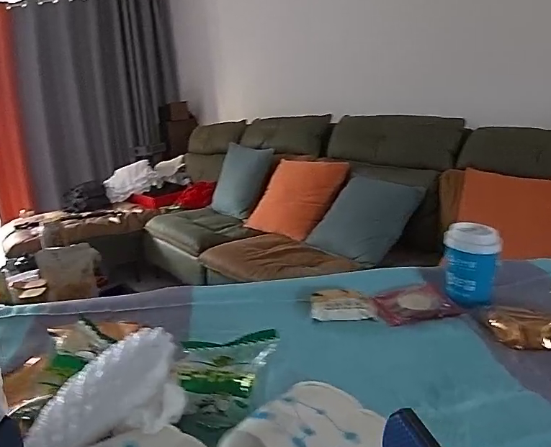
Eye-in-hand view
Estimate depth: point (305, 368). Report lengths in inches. Seen from the camera, point (305, 368) lies at a depth of 12.7 in.
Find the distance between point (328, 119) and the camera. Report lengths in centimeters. Point (328, 119) appears at a camera distance of 223.6 cm.
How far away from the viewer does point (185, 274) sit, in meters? From where the picture was taken, point (185, 274) is about 2.073 m away.
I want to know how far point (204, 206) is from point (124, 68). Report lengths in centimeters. The real-world distance between point (204, 206) and point (124, 68) is approximately 191.6 cm.
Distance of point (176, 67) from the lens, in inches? Point (176, 67) has a depth from the camera of 154.4 in.
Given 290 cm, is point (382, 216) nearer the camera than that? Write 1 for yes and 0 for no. 1
